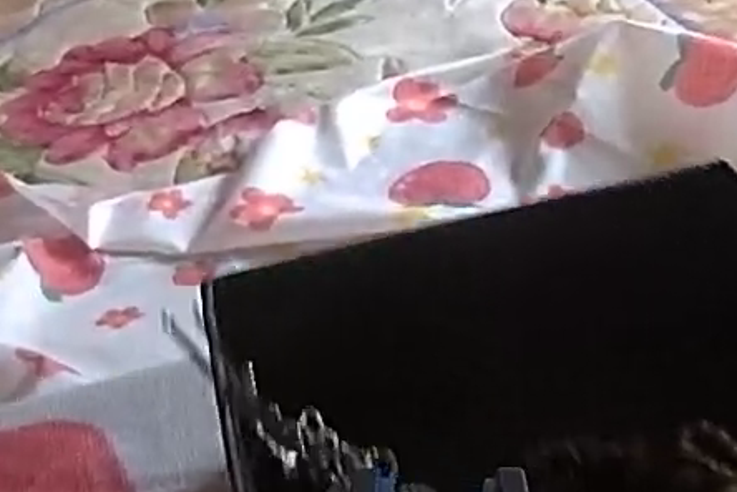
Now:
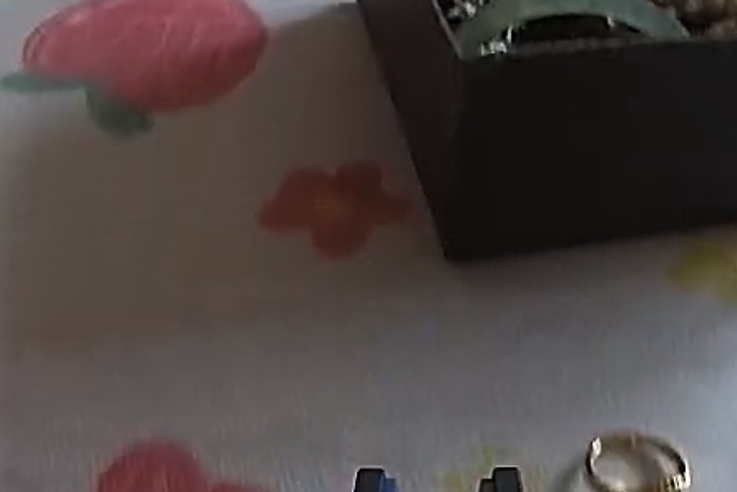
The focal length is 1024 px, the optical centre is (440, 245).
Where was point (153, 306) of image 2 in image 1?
out of view
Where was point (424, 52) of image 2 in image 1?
out of view
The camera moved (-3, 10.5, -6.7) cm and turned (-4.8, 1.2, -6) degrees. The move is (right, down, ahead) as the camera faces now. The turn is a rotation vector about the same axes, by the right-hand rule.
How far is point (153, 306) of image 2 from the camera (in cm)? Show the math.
In image 1: out of view, so can't triangulate
Estimated depth ≈ 22.4 cm
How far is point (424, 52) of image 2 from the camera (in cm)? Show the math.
In image 1: out of view, so can't triangulate
Estimated depth ≈ 22.7 cm
